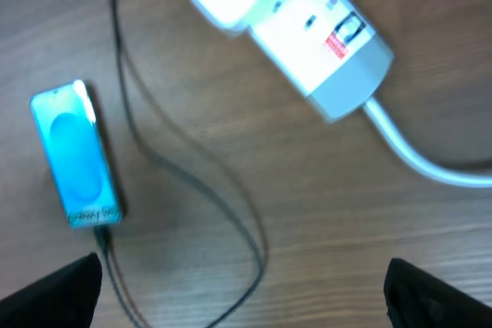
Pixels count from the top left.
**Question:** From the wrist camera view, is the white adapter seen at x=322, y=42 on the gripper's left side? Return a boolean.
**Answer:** False

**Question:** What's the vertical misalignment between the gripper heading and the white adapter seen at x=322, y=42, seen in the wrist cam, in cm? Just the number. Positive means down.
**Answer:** -6.2

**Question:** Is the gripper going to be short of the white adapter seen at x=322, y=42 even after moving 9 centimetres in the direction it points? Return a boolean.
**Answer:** True

